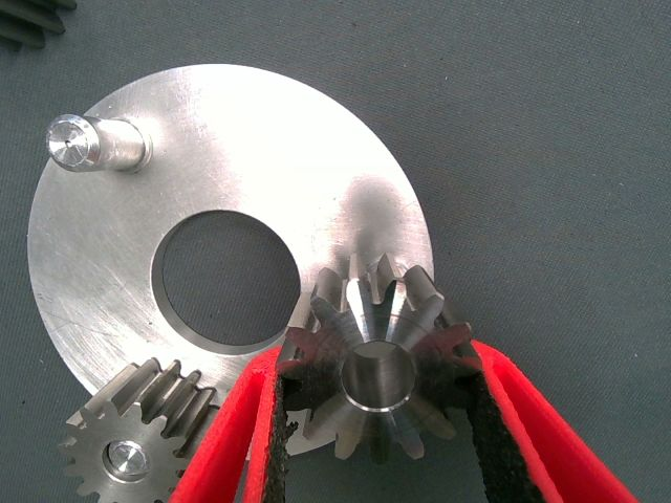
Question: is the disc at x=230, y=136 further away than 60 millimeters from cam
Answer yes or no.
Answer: yes

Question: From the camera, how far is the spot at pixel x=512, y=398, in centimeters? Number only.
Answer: 8.0

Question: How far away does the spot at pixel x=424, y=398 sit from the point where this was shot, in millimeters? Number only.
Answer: 82

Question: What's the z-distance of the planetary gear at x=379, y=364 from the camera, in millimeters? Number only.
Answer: 87

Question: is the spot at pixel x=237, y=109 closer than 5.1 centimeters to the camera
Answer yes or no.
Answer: no

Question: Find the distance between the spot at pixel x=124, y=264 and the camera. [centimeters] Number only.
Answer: 13.8

